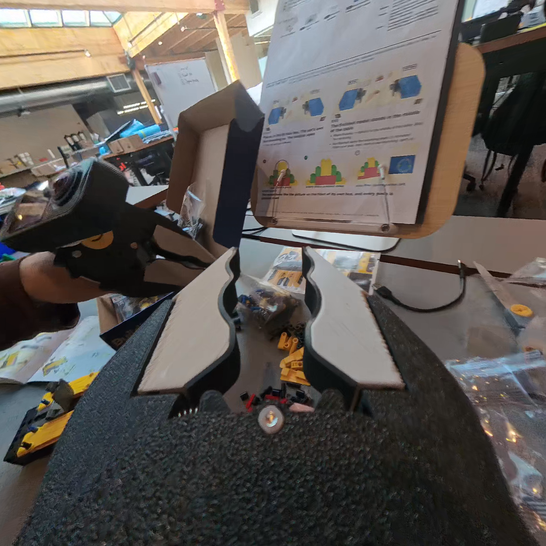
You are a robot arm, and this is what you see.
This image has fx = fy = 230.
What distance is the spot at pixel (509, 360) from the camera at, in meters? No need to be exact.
0.2 meters

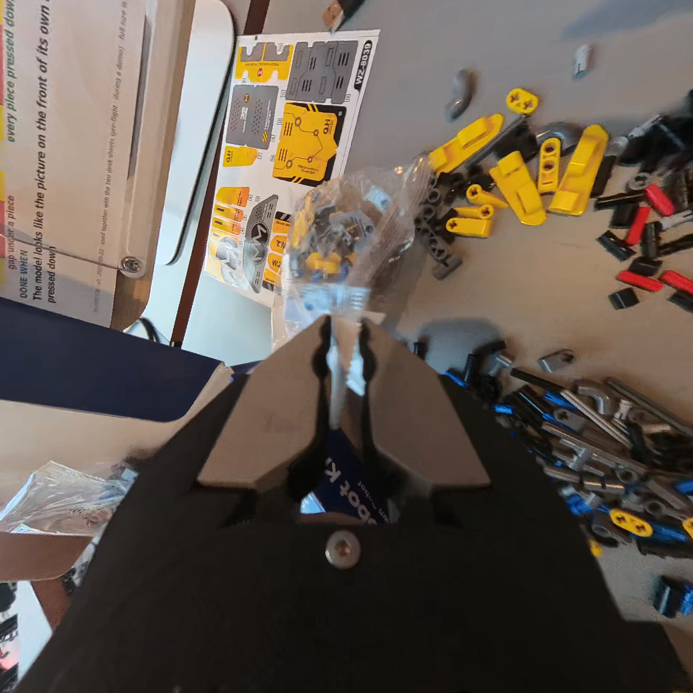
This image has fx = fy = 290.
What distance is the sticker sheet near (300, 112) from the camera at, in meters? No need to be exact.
0.2 meters

